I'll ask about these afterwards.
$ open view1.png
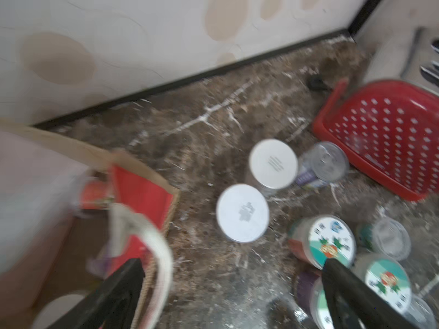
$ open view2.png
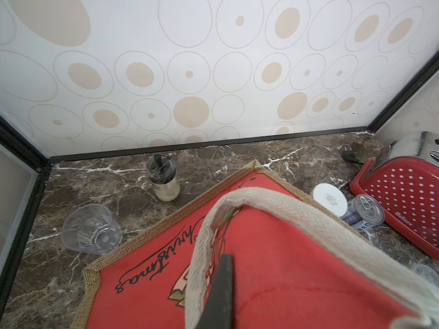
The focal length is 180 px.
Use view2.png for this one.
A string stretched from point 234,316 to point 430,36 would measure 33 inches.
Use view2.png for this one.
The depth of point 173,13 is 14 inches.
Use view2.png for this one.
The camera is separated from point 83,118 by 20 inches.
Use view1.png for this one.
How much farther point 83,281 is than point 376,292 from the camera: 3 inches.
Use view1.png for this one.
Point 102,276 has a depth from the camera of 14 inches.
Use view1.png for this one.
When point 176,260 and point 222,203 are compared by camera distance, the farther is point 176,260.
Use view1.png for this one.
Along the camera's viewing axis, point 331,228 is 12 inches out.
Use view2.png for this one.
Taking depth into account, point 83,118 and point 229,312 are 23 inches apart.
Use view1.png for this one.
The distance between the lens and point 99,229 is 15 inches.
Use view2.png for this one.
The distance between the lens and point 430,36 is 19 inches.
